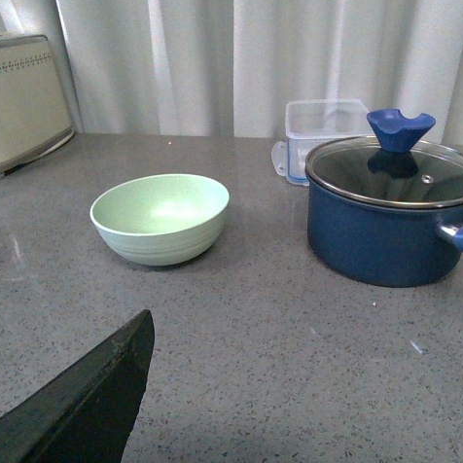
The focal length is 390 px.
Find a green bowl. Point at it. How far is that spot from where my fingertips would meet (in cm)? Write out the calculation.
Where the fingertips would meet: at (304, 321), depth: about 10.0 cm
Green bowl: at (161, 219), depth: about 42.8 cm
Ahead = object depth - fingertip depth = 42.8 - 10.0 = 32.8 cm
Right of the fingertips: about -13.1 cm
Down from the fingertips: about -3.9 cm
Distance = sqrt(ahead^2 + right^2 + down^2) = sqrt(32.8^2 + (-13.1)^2 + (-3.9)^2) = 35.5 cm
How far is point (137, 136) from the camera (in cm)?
76.6
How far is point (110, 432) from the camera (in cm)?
7.9
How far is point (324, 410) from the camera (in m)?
0.245
